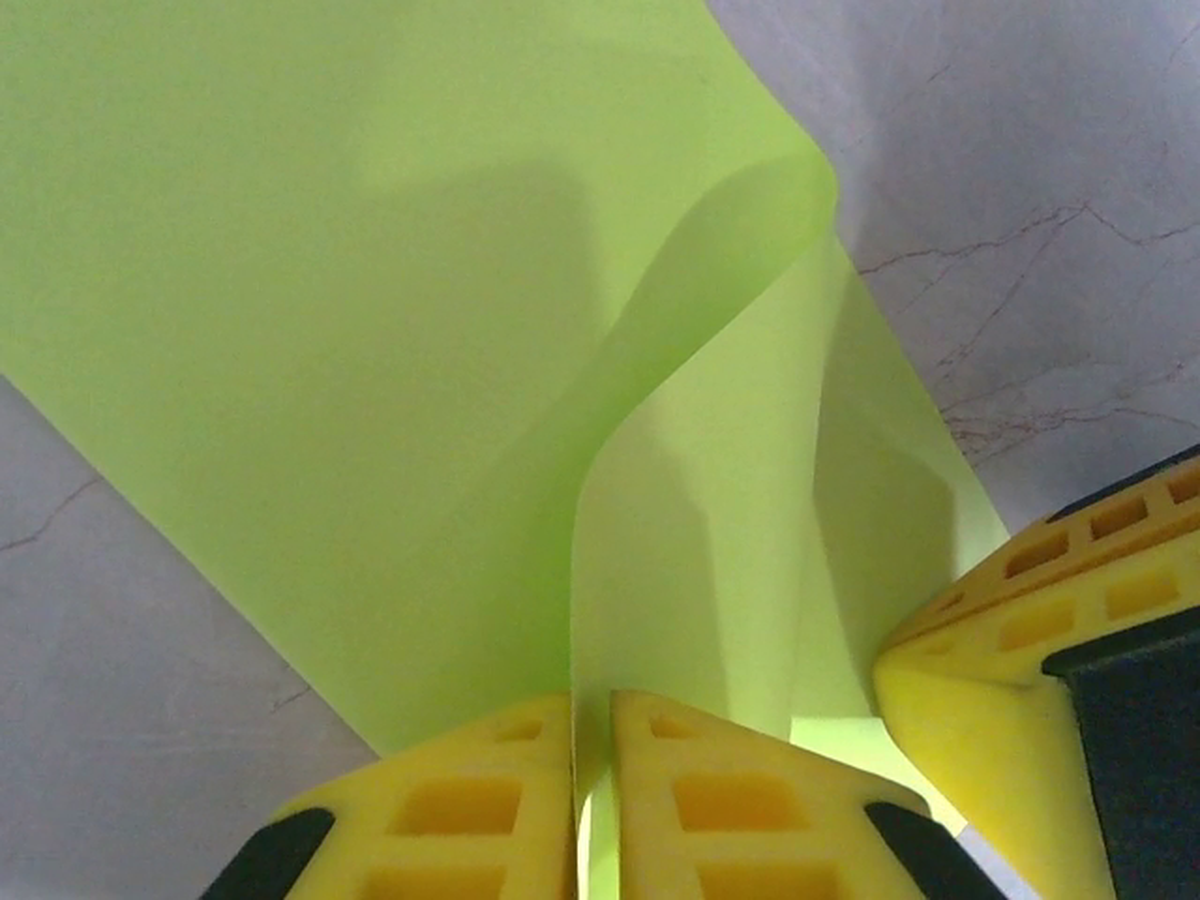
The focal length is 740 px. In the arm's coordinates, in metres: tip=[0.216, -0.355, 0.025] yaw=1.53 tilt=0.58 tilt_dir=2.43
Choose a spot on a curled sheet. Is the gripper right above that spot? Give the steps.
Curled sheet: at (456, 314)
Going straight down, the gripper lands at: (574, 711)
Error right in the image ≈ -0.016 m
Error up in the image ≈ 0.052 m
Image right, in the arm's axes = (cos(yaw), sin(yaw)) = (cos(1.53), sin(1.53)) = (0.041, 0.999)
Image up, in the arm's axes = (-sin(yaw), cos(yaw)) = (-0.999, 0.041)
Move = error right * image right + error up * image up = -0.016 * (0.041, 0.999) + 0.052 * (-0.999, 0.041) = (-0.053, -0.014) m
Target = tip + move = (0.216, -0.355) + (-0.053, -0.014) = (0.163, -0.369) m
Length of the move = sqrt((-0.053)^2 + (-0.014)^2) = 0.055 m
Lined up (within 0.02 m)? 0.055 >= 0.02, so no
